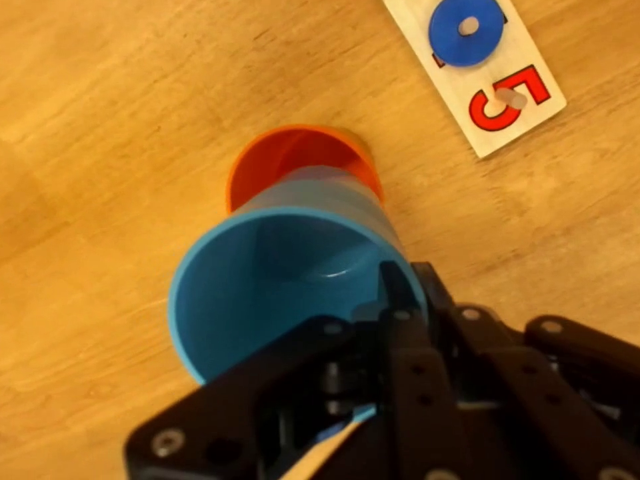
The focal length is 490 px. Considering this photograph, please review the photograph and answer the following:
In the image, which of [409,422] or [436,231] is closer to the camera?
[409,422]

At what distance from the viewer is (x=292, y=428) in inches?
4.28

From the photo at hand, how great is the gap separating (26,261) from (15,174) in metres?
0.068

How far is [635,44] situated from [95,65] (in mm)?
315

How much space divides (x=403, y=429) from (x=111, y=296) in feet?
1.115

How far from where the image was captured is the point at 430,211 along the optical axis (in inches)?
12.05

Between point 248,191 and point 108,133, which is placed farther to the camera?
point 108,133

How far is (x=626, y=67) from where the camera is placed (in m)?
0.261

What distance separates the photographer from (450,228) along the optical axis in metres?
0.308

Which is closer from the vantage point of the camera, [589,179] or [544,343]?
[544,343]

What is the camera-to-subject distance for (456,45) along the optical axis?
259 mm

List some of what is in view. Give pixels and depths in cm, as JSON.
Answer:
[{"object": "blue cup", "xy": [285, 287], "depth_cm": 22.2}, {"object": "orange cup", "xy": [298, 148], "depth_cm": 27.1}]

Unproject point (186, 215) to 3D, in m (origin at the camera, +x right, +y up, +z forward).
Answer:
(-0.092, 0.017, 0.337)

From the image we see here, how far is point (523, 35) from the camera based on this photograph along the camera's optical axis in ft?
0.841

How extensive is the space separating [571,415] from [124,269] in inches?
13.22

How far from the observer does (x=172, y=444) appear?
83mm

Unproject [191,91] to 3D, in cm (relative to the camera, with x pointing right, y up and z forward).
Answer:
(-8.0, 9.3, 30.8)

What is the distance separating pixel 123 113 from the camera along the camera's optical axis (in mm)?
321
